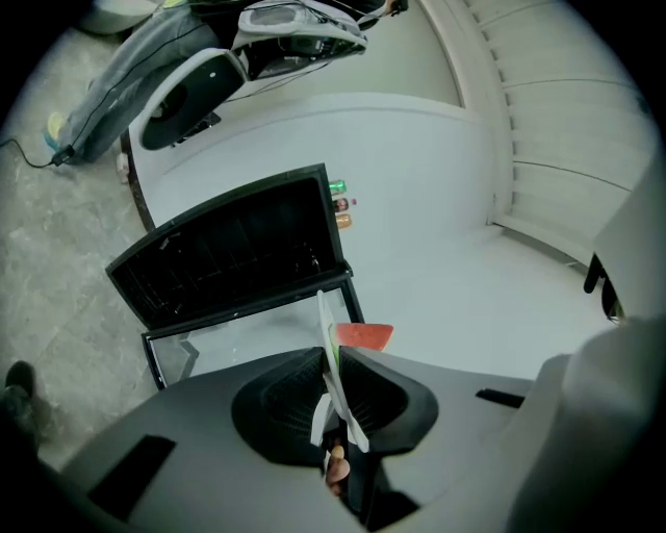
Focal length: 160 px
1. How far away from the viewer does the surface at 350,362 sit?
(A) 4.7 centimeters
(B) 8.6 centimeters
(B) 8.6 centimeters
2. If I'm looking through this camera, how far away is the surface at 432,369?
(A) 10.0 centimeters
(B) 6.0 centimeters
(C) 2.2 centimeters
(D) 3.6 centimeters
(B) 6.0 centimeters
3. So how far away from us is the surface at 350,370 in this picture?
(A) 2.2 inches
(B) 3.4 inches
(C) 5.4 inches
(B) 3.4 inches
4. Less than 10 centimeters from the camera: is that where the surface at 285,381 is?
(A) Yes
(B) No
(A) Yes
